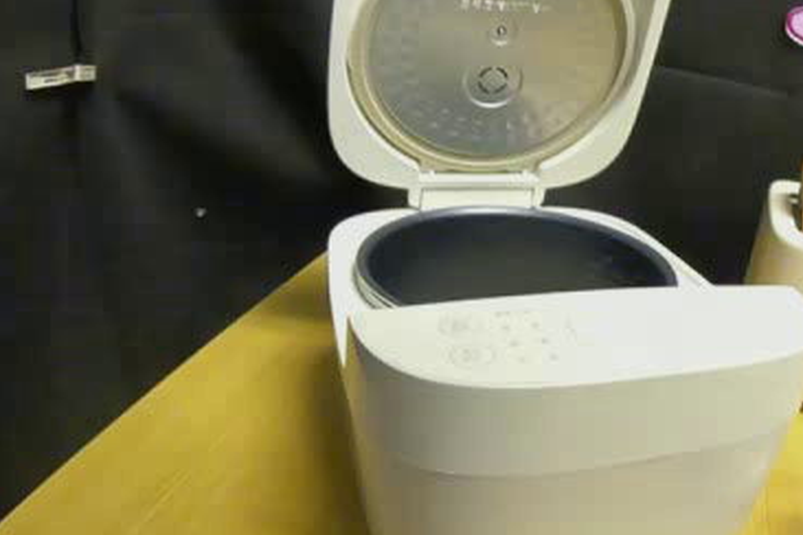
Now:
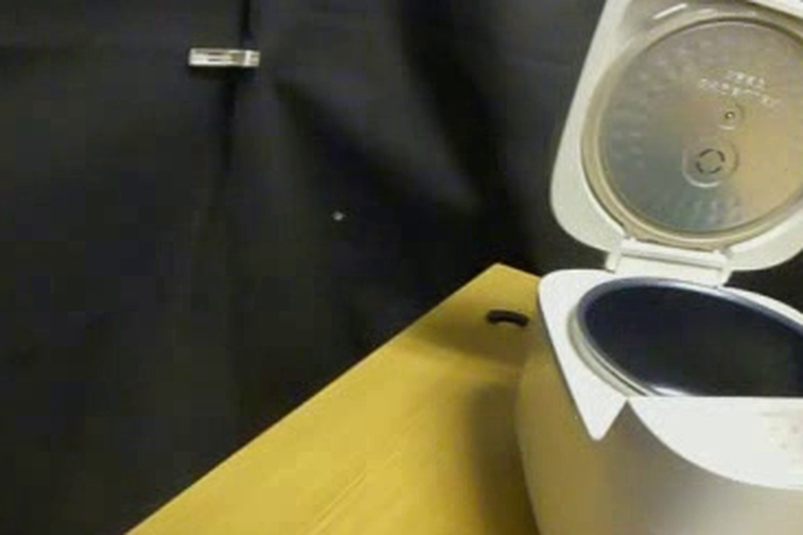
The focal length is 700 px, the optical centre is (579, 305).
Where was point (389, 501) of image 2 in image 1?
[224, 472]
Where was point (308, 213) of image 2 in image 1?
[167, 214]
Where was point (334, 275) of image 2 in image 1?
[204, 271]
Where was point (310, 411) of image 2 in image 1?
[154, 397]
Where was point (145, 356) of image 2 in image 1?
[41, 380]
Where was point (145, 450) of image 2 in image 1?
hidden
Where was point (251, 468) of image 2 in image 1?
[96, 458]
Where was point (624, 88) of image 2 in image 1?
[381, 21]
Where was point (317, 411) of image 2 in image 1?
[160, 396]
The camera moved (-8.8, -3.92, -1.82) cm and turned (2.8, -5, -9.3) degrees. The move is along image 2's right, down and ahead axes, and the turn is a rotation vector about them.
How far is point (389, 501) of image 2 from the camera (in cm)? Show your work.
In image 1: (224, 472)
Lens distortion: too large to triangulate
Depth ≈ 43.3 cm
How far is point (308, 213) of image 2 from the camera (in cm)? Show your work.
In image 1: (167, 214)
Lens distortion: too large to triangulate
Depth ≈ 89.2 cm
